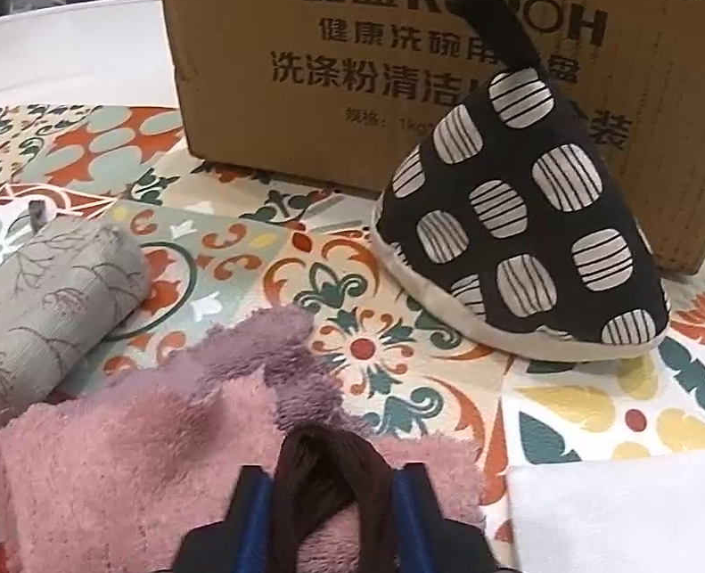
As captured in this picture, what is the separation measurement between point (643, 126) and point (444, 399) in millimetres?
111

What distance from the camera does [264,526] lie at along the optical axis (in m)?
0.10

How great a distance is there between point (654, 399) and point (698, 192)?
0.07 metres

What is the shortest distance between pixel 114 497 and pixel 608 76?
0.602ft

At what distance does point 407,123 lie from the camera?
196mm

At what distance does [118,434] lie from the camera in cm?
12.3

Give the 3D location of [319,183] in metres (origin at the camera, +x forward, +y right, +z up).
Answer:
(0.241, -0.014, 0.046)

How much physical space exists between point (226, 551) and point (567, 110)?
0.13 metres

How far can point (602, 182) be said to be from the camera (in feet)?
0.44

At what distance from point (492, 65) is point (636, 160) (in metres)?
0.06

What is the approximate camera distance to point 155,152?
0.27 meters

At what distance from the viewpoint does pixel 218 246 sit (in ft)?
0.69

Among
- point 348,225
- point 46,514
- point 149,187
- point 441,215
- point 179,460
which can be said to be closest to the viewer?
point 46,514

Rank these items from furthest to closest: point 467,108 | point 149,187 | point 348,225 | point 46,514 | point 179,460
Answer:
point 149,187
point 348,225
point 467,108
point 179,460
point 46,514

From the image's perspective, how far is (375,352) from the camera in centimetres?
17.3

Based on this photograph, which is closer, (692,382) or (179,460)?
(179,460)

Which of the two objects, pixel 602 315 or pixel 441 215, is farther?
pixel 441 215

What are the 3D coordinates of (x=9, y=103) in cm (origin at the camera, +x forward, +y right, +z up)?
(35.2, -26.4, 15.0)

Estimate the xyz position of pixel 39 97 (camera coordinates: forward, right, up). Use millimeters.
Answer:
(353, -234, 149)

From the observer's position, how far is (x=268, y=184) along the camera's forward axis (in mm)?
242

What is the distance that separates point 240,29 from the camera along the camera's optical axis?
19.2cm

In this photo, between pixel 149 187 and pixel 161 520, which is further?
pixel 149 187

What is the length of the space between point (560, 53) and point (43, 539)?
19.5 centimetres
